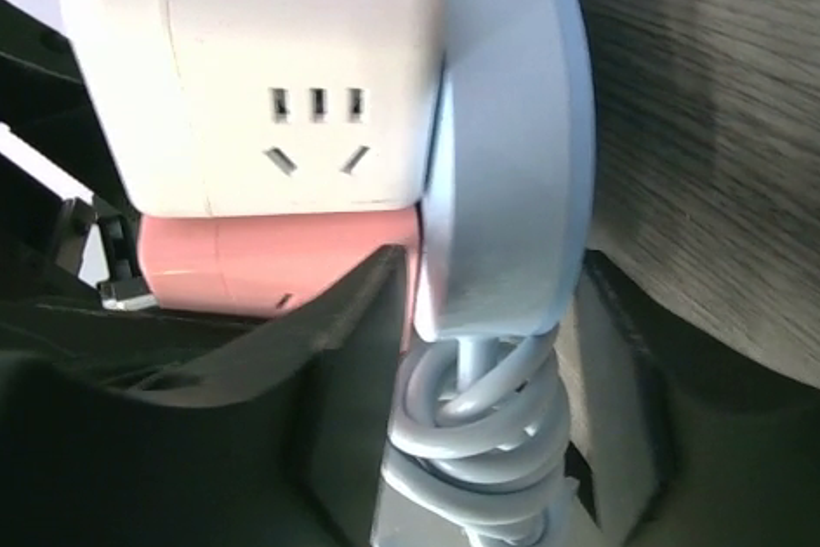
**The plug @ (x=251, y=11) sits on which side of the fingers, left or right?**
left

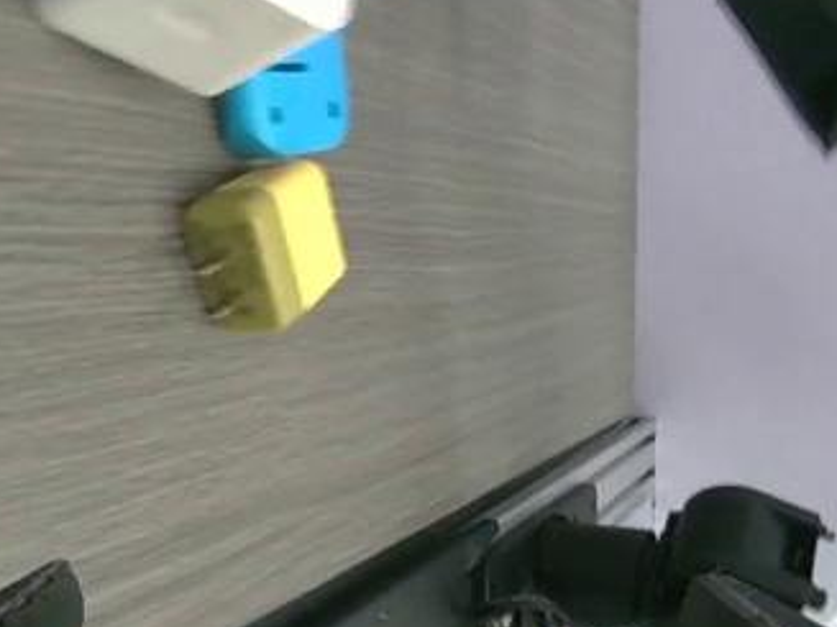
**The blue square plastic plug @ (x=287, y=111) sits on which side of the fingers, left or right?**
left

